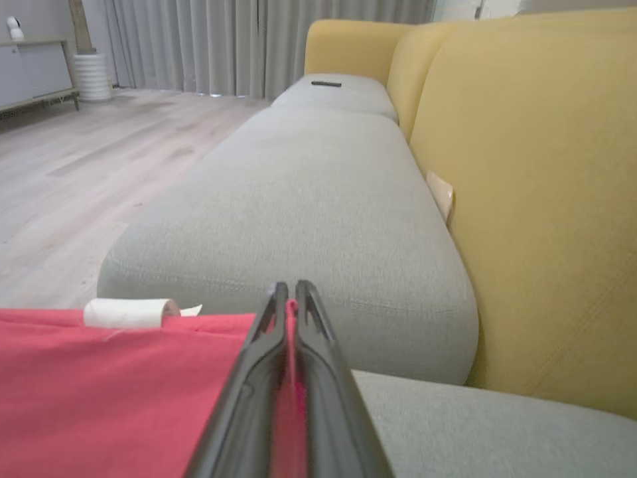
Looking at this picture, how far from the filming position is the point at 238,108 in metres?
2.900

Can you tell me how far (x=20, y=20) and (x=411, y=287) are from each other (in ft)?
10.964

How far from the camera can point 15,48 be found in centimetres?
187.8

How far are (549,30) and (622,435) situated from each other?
1.856 ft

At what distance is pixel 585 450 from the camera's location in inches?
10.06

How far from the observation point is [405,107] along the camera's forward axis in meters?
1.423

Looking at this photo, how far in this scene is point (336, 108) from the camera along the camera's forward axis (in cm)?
132.9

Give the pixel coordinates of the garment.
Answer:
[29,384]

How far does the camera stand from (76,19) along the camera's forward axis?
8.541 feet

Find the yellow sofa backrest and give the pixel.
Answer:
(560,186)

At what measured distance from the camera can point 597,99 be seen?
1.180 ft

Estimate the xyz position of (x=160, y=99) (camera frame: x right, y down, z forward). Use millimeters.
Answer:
(-1485, -1312, 3026)

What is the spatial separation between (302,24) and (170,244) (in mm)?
3263

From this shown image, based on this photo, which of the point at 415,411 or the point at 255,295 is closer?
the point at 415,411

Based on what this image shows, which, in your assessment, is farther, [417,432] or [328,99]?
[328,99]

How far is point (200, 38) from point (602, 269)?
146.63 inches

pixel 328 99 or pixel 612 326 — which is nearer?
pixel 612 326

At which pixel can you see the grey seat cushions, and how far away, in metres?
(314, 199), 0.579 metres

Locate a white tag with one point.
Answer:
(129, 313)

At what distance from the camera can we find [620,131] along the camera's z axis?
32.0 cm

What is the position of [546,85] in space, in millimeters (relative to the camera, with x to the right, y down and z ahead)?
(298, -201, 463)
